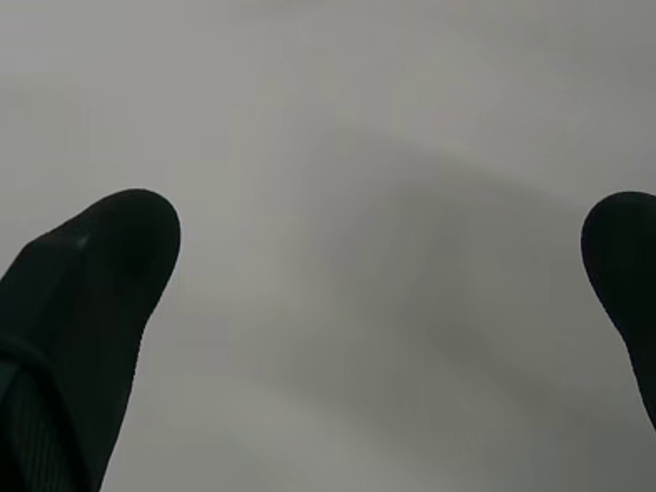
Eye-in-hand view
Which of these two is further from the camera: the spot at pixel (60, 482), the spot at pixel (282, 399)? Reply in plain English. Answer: I'd go with the spot at pixel (282, 399).
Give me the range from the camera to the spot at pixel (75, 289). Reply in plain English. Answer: The depth is 7.1 cm.
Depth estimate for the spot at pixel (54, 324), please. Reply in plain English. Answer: Depth: 6.7 cm.
